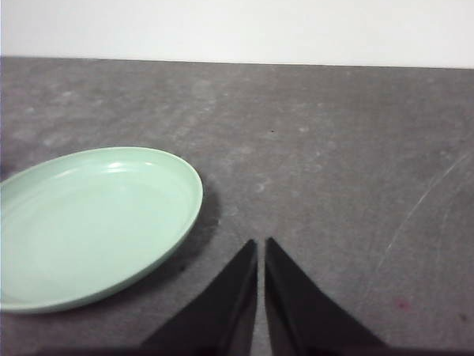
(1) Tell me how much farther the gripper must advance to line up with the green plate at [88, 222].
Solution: 17.4 cm
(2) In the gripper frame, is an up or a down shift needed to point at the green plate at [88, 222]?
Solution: down
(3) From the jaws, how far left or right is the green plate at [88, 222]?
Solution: 15.2 cm to the left
